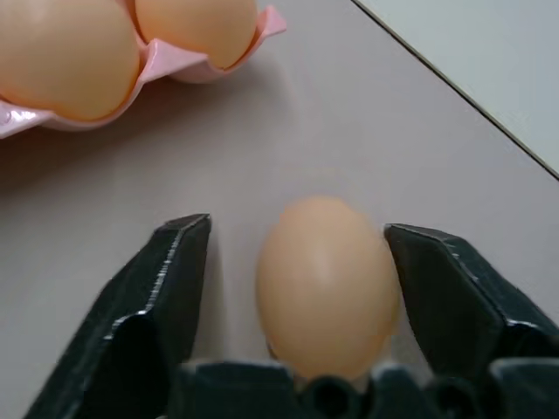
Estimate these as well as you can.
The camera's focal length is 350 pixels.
I need to know: is the loose egg at (327,285) over 0.055 metres from the camera? (yes/no) yes
What's the distance between the spot at pixel (70,222) and the loose egg at (327,285)? approximately 0.079 metres
what depth is the spot at pixel (335,354) at approximately 0.076 metres
In this picture, how far from the camera is the spot at pixel (244,132)? approximately 0.132 metres
Say the depth of the spot at pixel (337,336). approximately 0.076 metres
